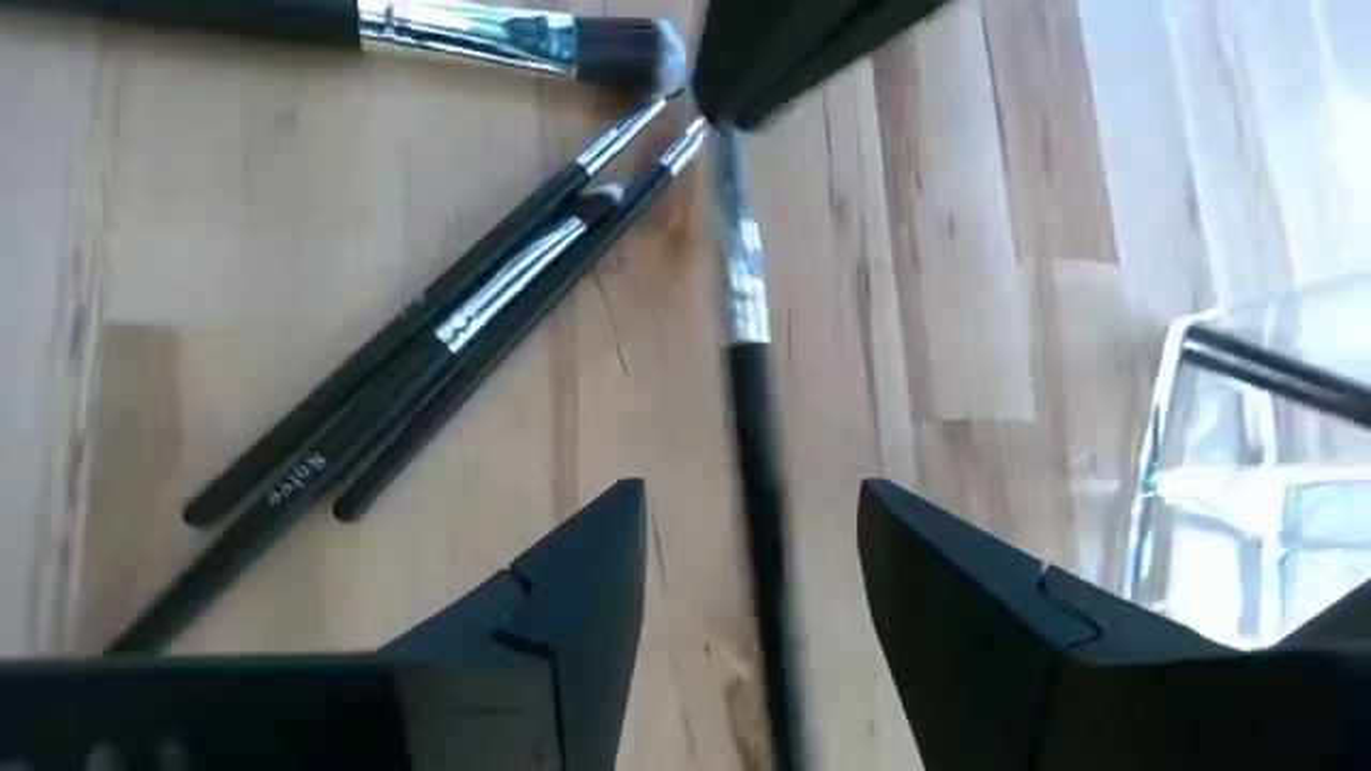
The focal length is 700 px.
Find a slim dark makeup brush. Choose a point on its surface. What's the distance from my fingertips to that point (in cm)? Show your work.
Where the fingertips would meet: at (766, 506), depth ≈ 10.9 cm
Slim dark makeup brush: at (296, 427), depth ≈ 13.2 cm
Forward = object depth − fingertip depth = 13.2 − 10.9 = 2.3 cm
Right of the fingertips ≈ -8.7 cm
Down from the fingertips ≈ -1.1 cm
Total distance = √(forward² + right² + down²) = √(2.3² + (-8.7)² + (-1.1)²) = 9.1 cm
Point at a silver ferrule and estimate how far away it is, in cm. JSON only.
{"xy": [521, 39], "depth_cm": 15.7}
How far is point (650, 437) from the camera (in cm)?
15.9
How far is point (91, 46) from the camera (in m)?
0.134
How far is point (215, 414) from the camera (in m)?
0.130
